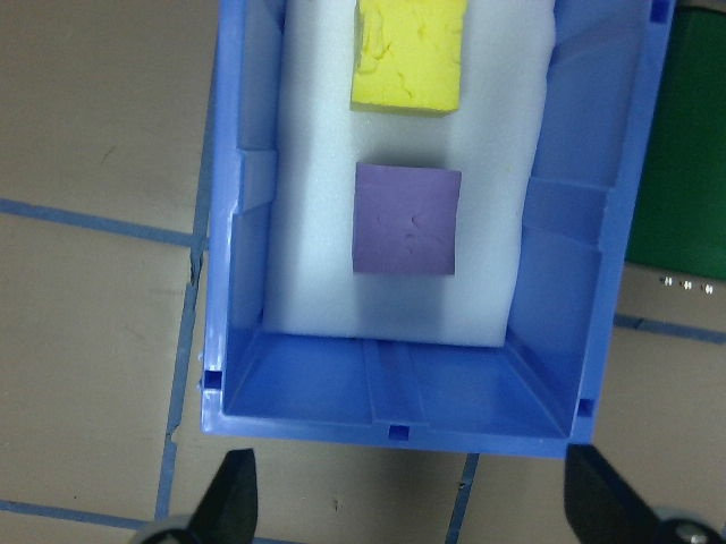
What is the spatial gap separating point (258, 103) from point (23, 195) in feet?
0.66

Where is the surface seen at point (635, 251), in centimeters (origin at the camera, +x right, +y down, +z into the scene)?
(15.9, -1.3, 31.1)

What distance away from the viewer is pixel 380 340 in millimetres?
367

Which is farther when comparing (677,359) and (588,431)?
(677,359)

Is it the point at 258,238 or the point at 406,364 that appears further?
the point at 406,364

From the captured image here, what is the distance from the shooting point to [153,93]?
13.54 inches

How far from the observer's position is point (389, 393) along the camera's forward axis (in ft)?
0.99

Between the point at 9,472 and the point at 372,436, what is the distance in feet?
1.03

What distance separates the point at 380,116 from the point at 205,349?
0.574 ft

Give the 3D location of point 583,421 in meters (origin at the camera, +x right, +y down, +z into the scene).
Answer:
(0.113, 0.078, 0.274)

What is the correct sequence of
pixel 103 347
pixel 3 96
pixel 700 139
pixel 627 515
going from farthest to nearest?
pixel 103 347, pixel 3 96, pixel 700 139, pixel 627 515

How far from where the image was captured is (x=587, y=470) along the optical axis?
0.13 m

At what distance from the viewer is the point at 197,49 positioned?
0.34 metres

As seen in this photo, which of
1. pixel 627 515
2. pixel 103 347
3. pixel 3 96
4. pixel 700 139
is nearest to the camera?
pixel 627 515

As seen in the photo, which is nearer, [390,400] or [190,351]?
[390,400]

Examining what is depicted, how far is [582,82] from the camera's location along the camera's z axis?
28.8 cm

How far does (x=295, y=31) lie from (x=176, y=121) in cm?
10.2

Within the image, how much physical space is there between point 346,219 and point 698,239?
0.693 ft

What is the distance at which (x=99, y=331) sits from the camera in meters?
0.38

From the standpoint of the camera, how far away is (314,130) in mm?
324

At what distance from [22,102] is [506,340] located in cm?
36.1

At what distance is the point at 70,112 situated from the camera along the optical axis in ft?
1.13

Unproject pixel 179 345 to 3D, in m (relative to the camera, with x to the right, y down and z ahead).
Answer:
(-0.137, 0.053, 0.383)
